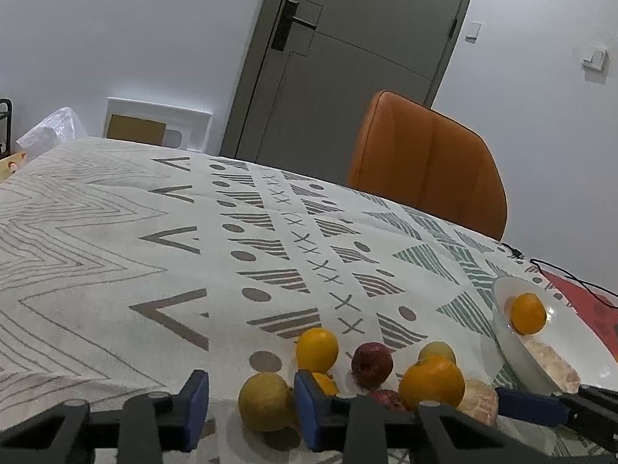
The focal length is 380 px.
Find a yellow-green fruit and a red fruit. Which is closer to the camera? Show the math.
Yellow-green fruit: pixel (264, 403), depth ≈ 15.9 cm
Red fruit: pixel (372, 363), depth ≈ 20.2 cm
Depths: 15.9 < 20.2
Closer: yellow-green fruit
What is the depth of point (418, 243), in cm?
40.0
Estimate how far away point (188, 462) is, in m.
0.14
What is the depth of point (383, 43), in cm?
135.4
